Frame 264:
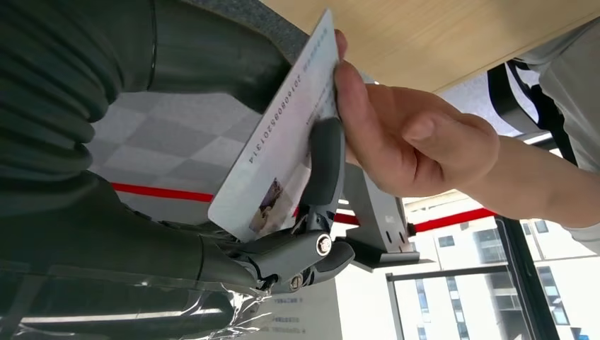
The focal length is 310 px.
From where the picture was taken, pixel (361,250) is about 1.16 m away.
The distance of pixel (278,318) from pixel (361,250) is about 2.85 m.
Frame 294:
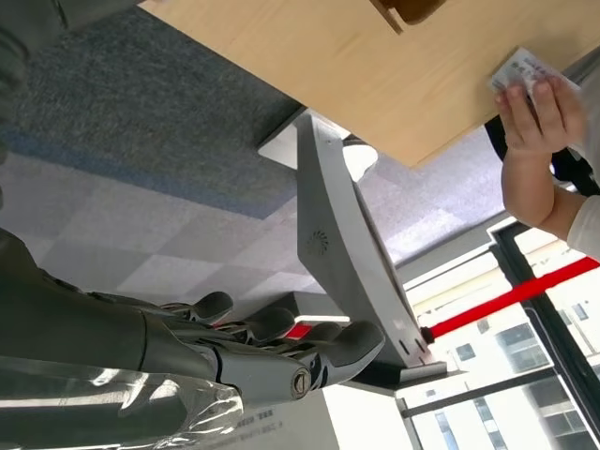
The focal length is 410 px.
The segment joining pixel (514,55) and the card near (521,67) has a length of 0.02 m.
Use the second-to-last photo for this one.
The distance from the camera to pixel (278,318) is 3.58 m.
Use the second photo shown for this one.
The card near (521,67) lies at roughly 0.49 m from the camera.
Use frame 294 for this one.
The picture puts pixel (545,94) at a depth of 0.48 m.
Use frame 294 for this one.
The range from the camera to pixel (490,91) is 0.54 m.
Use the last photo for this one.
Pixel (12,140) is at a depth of 1.31 m.
